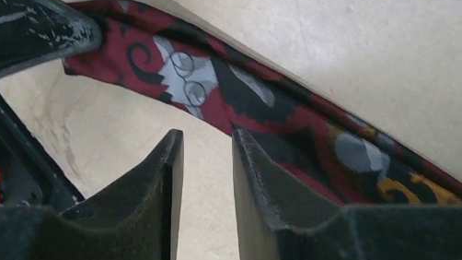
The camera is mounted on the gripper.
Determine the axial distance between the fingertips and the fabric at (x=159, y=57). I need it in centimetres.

around 5.1 cm

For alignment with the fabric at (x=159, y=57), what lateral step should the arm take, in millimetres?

left: 23 mm

